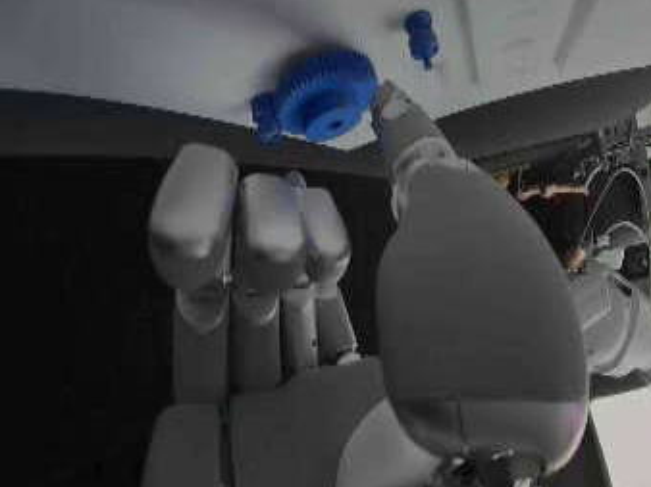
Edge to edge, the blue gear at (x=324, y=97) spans 4.1 cm.
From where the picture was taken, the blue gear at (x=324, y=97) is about 13.3 cm away.
